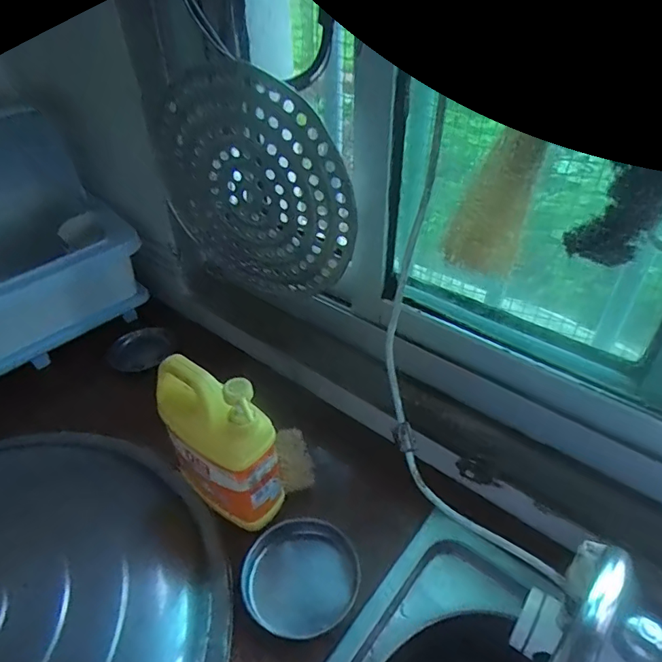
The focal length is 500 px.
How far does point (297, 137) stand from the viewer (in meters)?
0.533

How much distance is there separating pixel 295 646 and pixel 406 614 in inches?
5.14

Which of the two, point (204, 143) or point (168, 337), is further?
point (168, 337)

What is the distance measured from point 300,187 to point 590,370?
1.215 ft

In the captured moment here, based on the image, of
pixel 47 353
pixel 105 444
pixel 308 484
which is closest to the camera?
pixel 308 484

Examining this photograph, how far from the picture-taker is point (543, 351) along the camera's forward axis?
53.4cm

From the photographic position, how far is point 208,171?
62.5cm

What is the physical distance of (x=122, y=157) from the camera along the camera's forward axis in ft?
2.806

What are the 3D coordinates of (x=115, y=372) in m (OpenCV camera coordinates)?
(-0.422, 0.082, 0.968)

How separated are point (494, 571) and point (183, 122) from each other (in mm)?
666

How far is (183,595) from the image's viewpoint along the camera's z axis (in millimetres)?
569

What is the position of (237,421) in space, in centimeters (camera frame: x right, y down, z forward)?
(-9.4, 9.1, 50.1)

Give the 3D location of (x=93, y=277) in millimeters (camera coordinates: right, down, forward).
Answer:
(-425, -95, 886)

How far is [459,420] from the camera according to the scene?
66.0 centimetres

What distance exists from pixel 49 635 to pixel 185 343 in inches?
19.68

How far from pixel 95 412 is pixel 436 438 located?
0.711 meters

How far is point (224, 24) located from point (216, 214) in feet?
0.737

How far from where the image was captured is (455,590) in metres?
0.592

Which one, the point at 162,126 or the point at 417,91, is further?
the point at 162,126

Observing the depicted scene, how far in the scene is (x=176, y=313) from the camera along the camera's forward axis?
0.913 m

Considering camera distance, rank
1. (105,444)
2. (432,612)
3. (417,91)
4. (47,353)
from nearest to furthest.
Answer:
(417,91) → (432,612) → (105,444) → (47,353)

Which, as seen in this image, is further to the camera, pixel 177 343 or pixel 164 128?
pixel 177 343

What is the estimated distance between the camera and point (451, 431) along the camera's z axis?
25.90 inches
